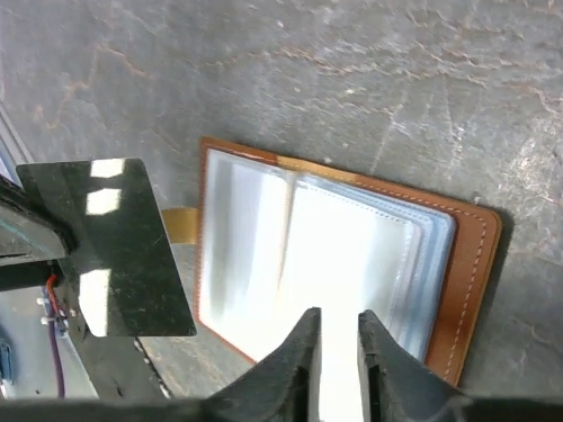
**How far is it from the fingertips to the leather cover at column 477, row 229? In m, please. Answer in JSON.**
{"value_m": 0.054}

